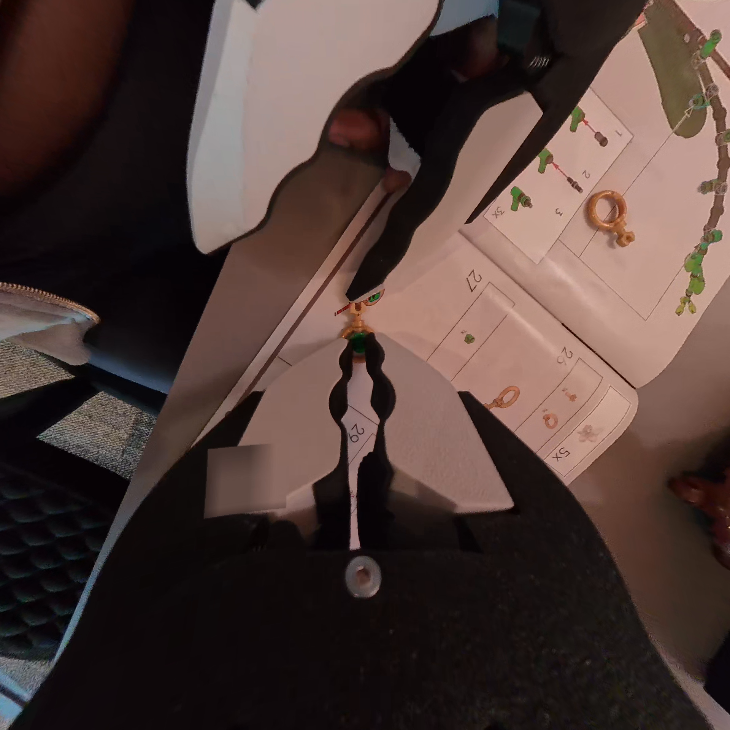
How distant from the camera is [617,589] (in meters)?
0.052

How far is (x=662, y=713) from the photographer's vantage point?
1.56 inches

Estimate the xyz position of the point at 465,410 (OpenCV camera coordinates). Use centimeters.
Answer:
(2.9, 1.3, 8.8)

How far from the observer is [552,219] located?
0.502ft

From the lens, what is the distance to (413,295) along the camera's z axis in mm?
151

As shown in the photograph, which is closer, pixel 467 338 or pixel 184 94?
pixel 467 338

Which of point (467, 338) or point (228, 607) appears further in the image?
point (467, 338)

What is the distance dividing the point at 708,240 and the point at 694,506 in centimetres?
15.5

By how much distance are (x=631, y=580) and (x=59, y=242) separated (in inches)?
16.32

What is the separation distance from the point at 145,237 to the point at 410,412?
0.243 m

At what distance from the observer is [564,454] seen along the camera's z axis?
0.170 metres

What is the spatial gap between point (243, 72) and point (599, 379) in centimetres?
19.3

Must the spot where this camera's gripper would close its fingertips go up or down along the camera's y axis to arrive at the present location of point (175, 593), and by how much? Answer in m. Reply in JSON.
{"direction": "down", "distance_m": 0.046}

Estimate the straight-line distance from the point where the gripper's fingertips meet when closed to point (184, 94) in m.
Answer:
0.206

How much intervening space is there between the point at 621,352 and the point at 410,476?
0.545 feet

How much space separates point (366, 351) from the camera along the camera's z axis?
5.57 inches

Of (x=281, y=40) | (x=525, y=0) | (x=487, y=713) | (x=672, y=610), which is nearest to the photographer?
(x=487, y=713)

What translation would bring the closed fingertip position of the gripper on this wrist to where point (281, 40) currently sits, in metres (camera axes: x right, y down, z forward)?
(-0.015, -0.052, -0.085)

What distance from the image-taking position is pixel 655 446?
0.178m

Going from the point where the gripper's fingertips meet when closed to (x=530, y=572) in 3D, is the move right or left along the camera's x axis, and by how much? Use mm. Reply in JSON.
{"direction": "right", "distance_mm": 30}

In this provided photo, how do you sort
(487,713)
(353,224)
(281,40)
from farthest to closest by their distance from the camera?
1. (353,224)
2. (281,40)
3. (487,713)

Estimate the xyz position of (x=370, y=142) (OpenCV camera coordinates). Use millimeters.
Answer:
(2, -94, 129)

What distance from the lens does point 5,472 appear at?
176 mm

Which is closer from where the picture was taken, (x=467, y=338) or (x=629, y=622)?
(x=629, y=622)

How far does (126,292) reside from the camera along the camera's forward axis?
0.785 feet

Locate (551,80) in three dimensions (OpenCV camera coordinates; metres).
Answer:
(0.057, -0.087, 0.094)

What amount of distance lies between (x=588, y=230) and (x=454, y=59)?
0.106m
